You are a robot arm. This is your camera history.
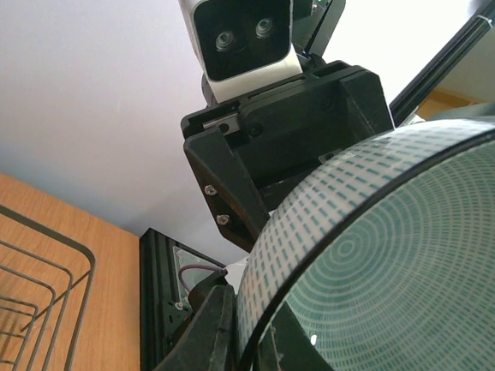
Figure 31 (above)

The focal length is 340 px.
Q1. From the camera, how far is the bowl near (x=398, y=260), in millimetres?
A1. Around 131 millimetres.

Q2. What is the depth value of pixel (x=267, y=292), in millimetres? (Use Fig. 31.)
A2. Around 64 millimetres.

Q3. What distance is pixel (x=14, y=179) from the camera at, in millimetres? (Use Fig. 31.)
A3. Around 596 millimetres.

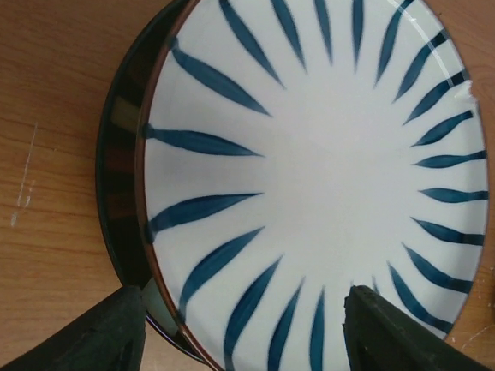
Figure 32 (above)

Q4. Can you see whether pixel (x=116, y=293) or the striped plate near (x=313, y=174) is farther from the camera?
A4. The striped plate near (x=313, y=174).

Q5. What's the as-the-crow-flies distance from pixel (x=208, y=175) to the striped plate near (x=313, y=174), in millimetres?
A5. Around 51 millimetres.

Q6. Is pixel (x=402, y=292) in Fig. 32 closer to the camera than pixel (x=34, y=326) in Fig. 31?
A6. Yes.

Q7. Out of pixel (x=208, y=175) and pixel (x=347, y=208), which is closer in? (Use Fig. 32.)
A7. Pixel (x=208, y=175).

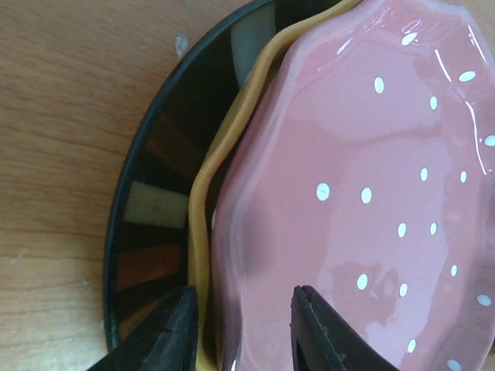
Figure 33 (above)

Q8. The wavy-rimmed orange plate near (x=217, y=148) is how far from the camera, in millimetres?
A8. Around 98 millimetres.

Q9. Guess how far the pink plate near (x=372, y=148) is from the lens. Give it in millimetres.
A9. Around 136 millimetres.

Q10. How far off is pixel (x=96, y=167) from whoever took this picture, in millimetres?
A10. Around 113 millimetres.

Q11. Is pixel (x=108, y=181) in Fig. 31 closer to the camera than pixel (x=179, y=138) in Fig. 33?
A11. No.

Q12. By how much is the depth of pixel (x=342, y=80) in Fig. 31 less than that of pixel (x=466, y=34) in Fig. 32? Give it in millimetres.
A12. 163 millimetres.

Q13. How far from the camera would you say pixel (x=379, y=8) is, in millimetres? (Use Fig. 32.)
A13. Around 168 millimetres.

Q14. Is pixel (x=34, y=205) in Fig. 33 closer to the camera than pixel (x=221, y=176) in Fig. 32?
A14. Yes.

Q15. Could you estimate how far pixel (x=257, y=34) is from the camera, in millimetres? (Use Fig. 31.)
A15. Around 153 millimetres.

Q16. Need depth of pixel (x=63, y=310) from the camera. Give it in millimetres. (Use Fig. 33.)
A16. Around 111 millimetres.

